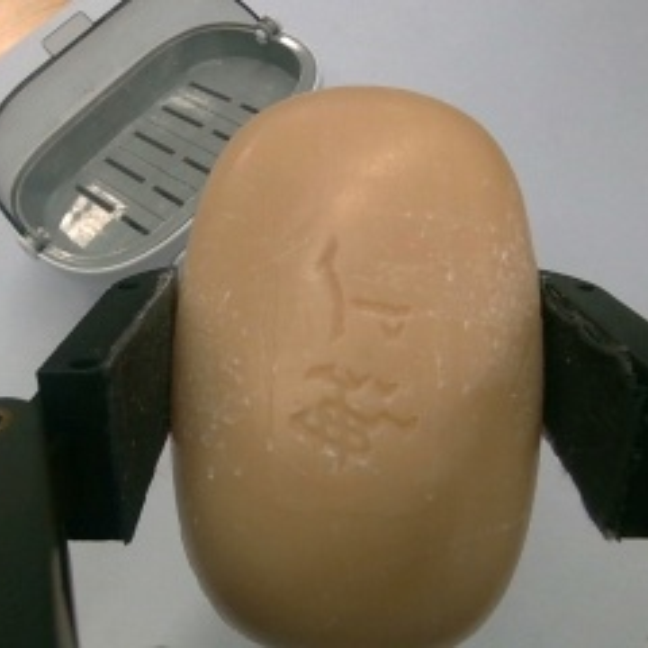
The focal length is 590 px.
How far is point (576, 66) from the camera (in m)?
0.278
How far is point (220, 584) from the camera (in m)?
0.085
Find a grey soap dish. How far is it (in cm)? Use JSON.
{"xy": [112, 128], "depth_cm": 24.0}
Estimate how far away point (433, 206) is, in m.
0.090
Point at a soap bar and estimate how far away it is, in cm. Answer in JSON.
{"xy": [357, 357], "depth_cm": 8.2}
